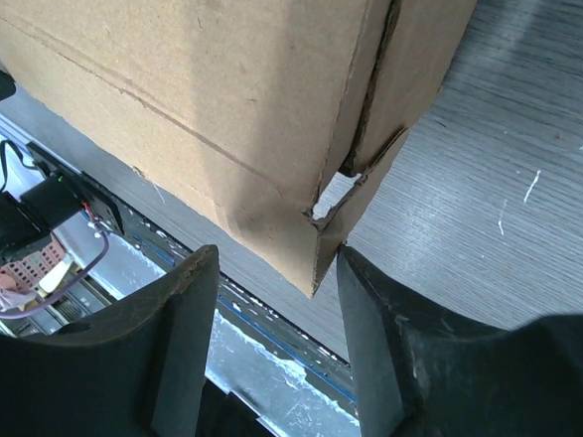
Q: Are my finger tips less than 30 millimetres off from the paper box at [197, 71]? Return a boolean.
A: False
